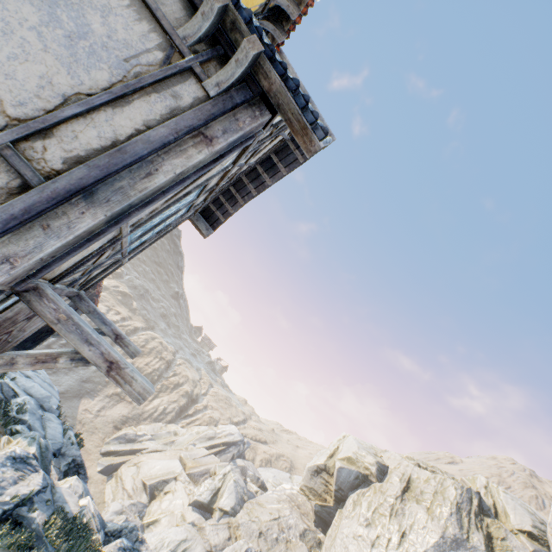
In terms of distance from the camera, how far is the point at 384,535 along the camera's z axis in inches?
848

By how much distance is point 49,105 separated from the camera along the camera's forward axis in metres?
2.17

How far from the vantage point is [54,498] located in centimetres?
697

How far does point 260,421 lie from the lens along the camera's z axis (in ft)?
229

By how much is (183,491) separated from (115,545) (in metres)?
25.5

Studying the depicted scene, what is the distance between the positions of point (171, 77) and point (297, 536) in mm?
33858

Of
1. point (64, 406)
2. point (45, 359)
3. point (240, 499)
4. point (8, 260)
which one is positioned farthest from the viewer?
point (64, 406)

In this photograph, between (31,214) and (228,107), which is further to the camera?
(228,107)

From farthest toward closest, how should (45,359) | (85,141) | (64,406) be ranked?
(64,406) → (45,359) → (85,141)

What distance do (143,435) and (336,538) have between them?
24.6m

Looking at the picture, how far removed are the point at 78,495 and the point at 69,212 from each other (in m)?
9.27

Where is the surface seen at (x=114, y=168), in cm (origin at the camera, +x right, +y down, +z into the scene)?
(-136, -90, 231)

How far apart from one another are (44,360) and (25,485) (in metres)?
6.40

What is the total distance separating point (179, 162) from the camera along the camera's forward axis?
2.66m

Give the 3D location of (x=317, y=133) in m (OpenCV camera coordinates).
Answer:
(0.45, -1.52, 2.94)

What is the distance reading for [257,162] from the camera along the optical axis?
6.23m

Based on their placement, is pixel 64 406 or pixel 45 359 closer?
pixel 45 359

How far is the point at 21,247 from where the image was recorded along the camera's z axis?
2051mm

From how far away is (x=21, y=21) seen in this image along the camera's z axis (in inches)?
83.8

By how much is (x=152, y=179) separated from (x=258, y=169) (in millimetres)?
4416

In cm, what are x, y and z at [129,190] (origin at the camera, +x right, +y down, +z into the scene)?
(-129, -76, 243)

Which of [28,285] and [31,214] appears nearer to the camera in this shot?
[31,214]

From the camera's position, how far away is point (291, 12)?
4.93 m
